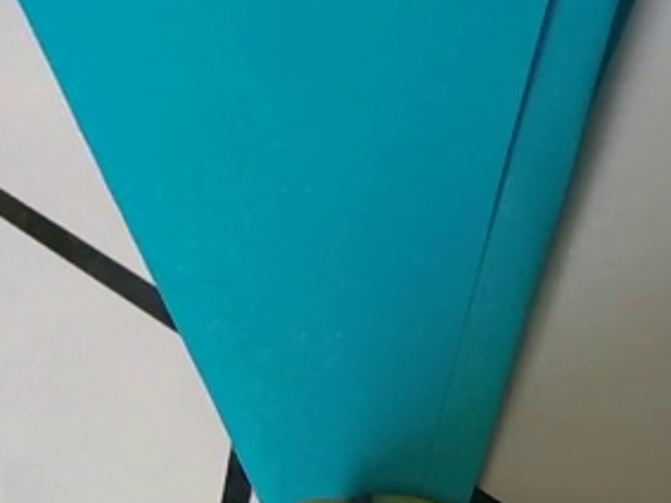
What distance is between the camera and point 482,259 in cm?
7.8

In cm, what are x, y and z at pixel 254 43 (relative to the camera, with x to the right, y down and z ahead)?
(-0.7, -1.9, 8.4)

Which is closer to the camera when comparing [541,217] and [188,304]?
[541,217]

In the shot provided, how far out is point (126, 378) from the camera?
115mm

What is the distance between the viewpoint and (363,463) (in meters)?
0.092

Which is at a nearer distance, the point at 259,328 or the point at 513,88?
the point at 513,88

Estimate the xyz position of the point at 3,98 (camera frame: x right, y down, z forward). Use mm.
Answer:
(-42, -19, 117)

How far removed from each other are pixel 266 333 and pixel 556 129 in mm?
38

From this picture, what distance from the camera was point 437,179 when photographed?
77 millimetres

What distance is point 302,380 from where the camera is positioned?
9.4 centimetres

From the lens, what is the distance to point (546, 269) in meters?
0.077

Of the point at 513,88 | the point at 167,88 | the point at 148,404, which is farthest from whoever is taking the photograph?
the point at 148,404

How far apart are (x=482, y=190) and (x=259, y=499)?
48 mm

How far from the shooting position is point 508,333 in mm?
79

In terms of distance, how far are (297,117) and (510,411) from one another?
0.032m

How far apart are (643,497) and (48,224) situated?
0.077 metres

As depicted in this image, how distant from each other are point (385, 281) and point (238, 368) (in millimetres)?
23

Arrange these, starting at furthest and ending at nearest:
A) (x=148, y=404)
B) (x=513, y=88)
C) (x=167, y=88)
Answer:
(x=148, y=404) → (x=167, y=88) → (x=513, y=88)

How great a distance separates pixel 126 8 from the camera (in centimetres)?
9.4

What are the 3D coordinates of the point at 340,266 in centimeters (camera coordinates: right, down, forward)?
(0.0, 0.1, 8.6)

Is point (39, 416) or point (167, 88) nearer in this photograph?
point (167, 88)

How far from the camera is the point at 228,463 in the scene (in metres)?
0.107
